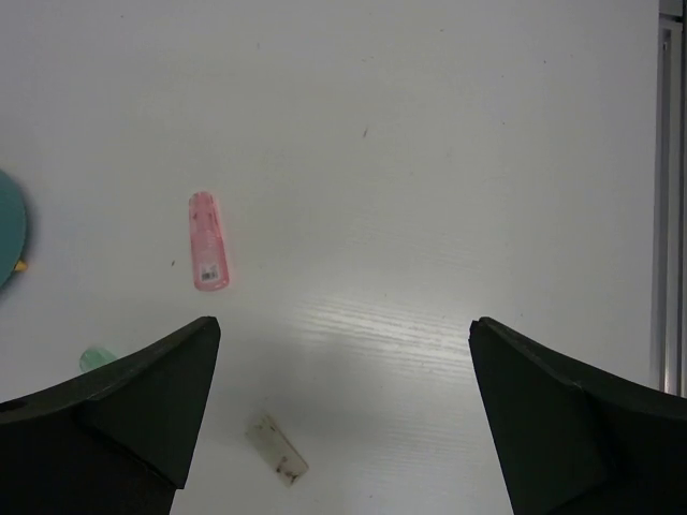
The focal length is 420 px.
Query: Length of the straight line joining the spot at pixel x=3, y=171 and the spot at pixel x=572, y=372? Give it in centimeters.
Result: Just about 45.9 cm.
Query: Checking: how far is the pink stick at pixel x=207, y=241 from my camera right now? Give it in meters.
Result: Approximately 0.349 m.
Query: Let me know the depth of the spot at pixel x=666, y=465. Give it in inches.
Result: It's about 2.3 in away.
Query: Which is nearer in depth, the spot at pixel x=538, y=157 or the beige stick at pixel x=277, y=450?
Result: It's the beige stick at pixel x=277, y=450.
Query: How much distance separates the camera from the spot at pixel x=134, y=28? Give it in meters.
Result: Around 0.398 m.
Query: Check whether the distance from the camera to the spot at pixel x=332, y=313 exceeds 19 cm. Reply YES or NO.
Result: YES
